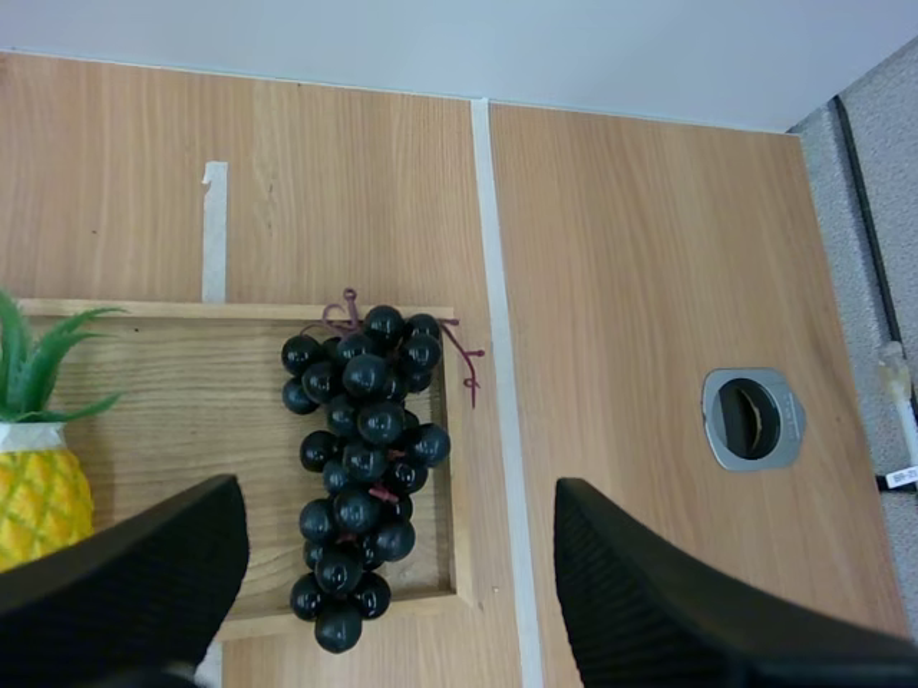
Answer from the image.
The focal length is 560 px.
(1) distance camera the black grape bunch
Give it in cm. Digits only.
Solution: 25.1
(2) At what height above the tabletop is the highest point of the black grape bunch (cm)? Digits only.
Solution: 7.0
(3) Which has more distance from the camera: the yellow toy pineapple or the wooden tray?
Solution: wooden tray
